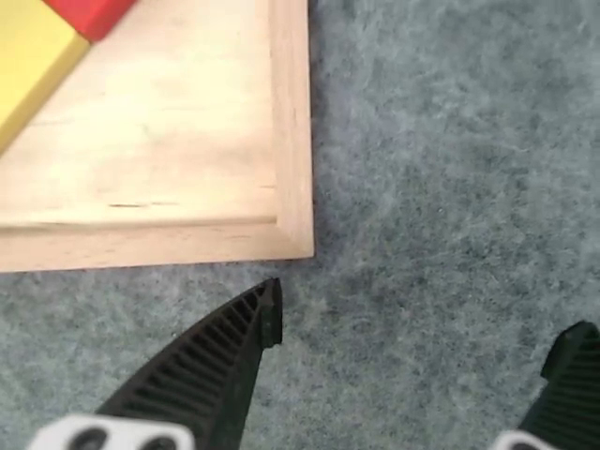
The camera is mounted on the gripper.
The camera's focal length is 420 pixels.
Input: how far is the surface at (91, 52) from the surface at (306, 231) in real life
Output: around 7.9 centimeters
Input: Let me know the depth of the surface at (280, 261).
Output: around 13.3 centimeters
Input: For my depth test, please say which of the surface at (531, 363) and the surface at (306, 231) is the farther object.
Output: the surface at (531, 363)
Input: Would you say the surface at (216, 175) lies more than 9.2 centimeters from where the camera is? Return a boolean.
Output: true
